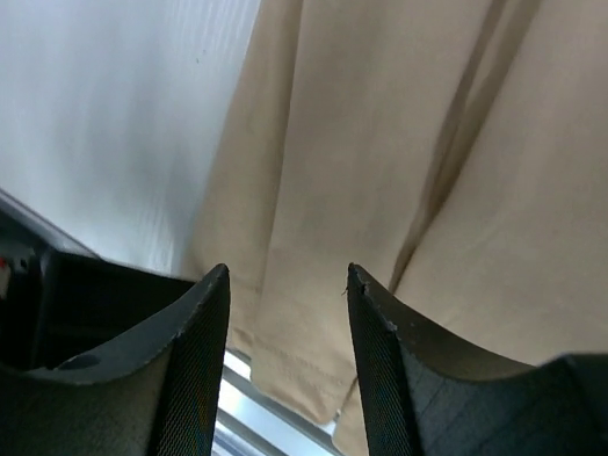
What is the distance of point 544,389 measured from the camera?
0.128 ft

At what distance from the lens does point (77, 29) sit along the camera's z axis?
0.671ft

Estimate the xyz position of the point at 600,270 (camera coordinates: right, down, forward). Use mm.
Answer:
(96, 14, 149)

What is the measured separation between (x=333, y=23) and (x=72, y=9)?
0.132 meters

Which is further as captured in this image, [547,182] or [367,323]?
[547,182]

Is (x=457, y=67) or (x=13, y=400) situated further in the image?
(x=457, y=67)

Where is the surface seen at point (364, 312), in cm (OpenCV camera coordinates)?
(1.5, 2.1, 11.4)

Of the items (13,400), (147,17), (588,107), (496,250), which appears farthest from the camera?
(147,17)

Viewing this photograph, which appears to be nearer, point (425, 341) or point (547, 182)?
point (425, 341)

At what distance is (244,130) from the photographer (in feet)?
0.592

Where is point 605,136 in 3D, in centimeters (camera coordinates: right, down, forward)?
(9.0, -2.7, 13.5)

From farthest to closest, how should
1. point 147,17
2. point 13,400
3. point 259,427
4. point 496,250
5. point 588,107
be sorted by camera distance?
1. point 259,427
2. point 147,17
3. point 496,250
4. point 588,107
5. point 13,400

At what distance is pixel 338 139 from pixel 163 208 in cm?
10.1

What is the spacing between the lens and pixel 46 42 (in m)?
0.215

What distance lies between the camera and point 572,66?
13.2 centimetres

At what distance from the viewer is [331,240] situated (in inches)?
6.96

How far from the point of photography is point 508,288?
16.1 centimetres

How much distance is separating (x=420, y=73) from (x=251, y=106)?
6.6 cm

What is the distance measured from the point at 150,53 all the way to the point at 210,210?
0.073m

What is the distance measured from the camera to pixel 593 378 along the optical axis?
3.4 cm

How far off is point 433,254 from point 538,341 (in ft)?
0.158

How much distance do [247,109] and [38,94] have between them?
12.9cm

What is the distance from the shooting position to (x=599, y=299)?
0.152 metres
